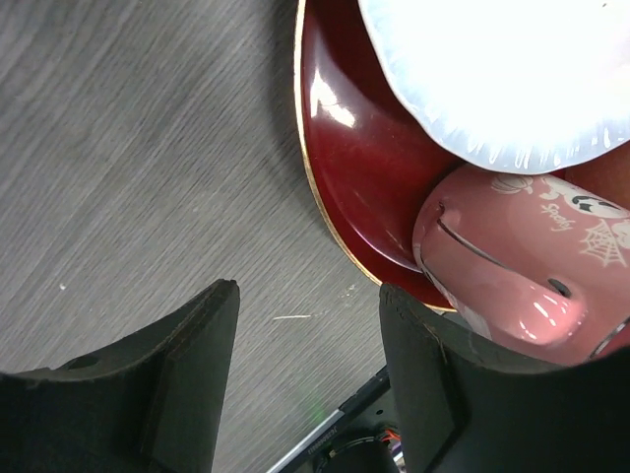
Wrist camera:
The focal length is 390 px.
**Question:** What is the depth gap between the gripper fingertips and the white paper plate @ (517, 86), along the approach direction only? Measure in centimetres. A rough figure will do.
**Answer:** Around 8cm forward.

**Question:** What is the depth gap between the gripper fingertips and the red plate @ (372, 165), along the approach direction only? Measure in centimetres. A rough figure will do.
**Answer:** Around 7cm forward.

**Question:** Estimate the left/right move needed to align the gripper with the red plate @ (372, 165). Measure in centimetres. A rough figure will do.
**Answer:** 3cm right.

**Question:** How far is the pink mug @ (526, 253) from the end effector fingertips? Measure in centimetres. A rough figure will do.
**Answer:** About 9cm from the pink mug @ (526, 253).

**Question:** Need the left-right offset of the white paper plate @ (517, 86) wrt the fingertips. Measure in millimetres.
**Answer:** Maybe 93mm right.

